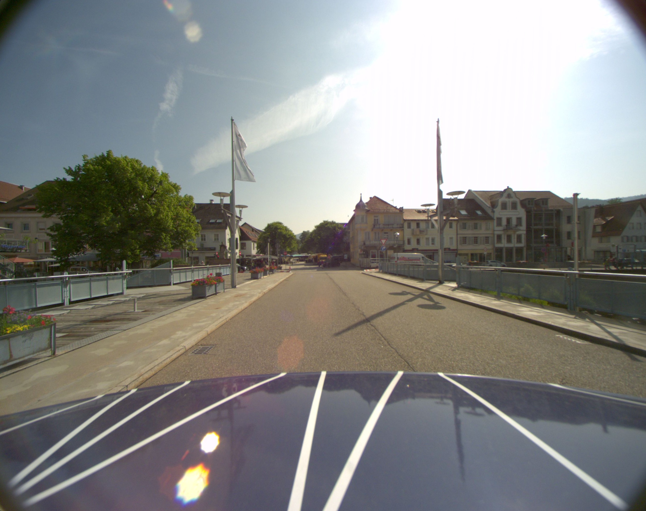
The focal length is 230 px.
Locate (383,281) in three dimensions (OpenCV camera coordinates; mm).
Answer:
(4045, 1597, 15476)

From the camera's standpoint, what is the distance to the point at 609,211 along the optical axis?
170ft

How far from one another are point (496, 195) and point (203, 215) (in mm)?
59789

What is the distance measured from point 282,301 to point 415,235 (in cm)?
4041

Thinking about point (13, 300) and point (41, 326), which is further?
point (13, 300)

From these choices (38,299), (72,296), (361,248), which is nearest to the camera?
(38,299)

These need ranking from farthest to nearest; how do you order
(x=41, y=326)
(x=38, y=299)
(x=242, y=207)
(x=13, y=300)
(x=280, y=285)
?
(x=280, y=285) → (x=242, y=207) → (x=38, y=299) → (x=13, y=300) → (x=41, y=326)

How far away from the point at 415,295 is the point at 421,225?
1505 inches

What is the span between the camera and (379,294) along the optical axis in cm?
1034

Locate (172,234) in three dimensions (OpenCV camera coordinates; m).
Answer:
(-16.28, -2.56, 24.30)

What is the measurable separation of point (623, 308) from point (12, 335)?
10.9 meters

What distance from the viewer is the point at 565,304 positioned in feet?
19.4

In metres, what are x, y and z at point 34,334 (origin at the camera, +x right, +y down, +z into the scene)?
(-4.26, 1.12, 3.33)

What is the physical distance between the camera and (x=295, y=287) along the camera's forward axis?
13.2m

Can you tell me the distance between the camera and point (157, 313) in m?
6.85

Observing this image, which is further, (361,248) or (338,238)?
(338,238)

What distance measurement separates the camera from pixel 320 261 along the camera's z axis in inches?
1945

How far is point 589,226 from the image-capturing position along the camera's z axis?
46.4m

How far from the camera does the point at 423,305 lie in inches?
304

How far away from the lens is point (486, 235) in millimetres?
45257

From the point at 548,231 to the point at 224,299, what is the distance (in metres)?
64.7

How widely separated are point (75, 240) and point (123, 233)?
4.29 meters

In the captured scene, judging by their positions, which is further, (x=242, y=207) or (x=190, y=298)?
(x=242, y=207)
